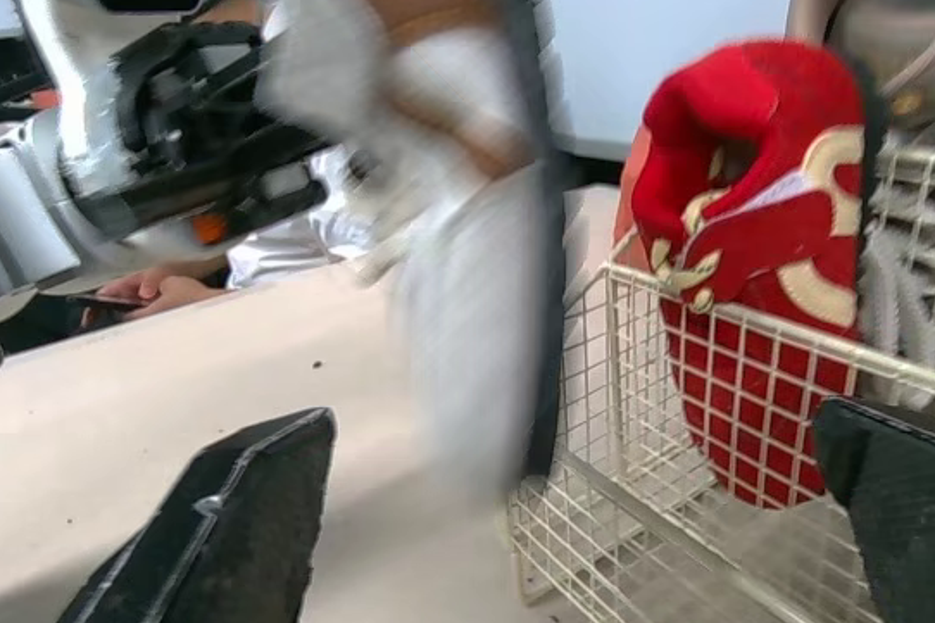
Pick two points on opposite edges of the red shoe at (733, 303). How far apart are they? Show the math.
Actual size: about 15.1 cm
Opposite edges: (718, 481), (757, 39)
Size in pixels = sqrt((757 - 718)^2 + (481 - 39)^2) = 444 px
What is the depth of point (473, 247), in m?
0.12
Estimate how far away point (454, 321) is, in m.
0.12
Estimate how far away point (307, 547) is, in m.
0.09
